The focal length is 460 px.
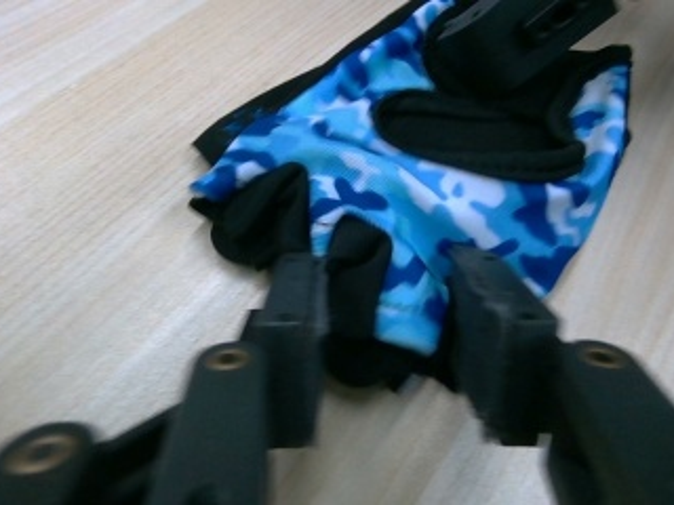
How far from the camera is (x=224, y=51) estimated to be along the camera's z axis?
0.148 m

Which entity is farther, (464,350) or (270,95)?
(270,95)

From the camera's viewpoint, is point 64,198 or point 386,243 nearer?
point 386,243

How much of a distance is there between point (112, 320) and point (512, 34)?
122mm

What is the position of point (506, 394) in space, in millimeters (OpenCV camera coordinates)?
(27, 22, 71)

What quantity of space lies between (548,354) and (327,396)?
0.053m

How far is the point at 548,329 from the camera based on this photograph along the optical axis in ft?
0.221

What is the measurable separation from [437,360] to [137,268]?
74 millimetres

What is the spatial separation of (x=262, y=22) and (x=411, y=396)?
0.130 m

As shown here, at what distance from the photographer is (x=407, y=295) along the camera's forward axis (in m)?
0.086

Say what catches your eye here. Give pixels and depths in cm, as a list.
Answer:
- glove (451,211): 10.7 cm

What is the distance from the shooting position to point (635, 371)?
0.202 ft

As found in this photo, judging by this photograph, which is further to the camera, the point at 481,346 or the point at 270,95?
the point at 270,95

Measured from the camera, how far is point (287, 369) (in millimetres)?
68

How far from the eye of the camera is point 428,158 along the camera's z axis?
0.115 m

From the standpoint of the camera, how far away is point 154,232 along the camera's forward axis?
11.7cm

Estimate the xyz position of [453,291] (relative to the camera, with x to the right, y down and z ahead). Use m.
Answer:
(0.022, 0.007, 0.086)

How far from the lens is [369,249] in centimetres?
9.1
